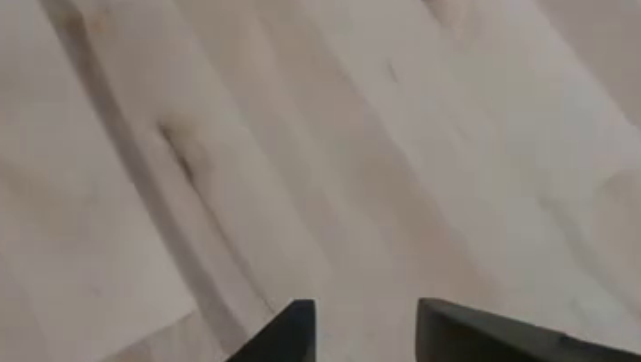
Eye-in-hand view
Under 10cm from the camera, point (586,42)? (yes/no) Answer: no
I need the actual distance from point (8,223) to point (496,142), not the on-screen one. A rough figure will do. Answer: around 17cm
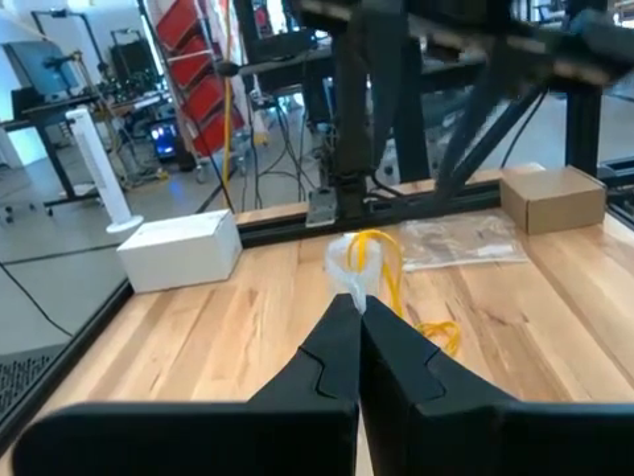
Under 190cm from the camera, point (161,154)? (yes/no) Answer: no
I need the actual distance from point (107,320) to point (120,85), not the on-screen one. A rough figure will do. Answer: around 421cm
